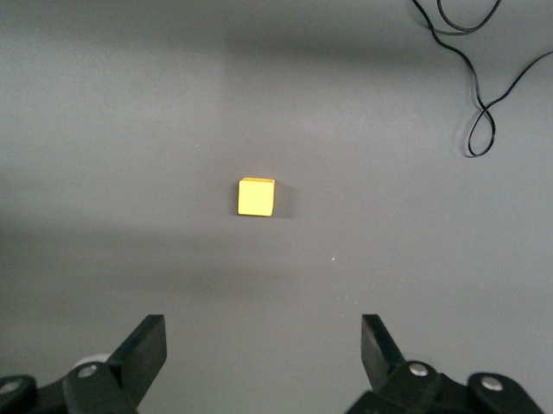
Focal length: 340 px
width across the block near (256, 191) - 2.0 inches
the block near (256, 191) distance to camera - 19.3 inches
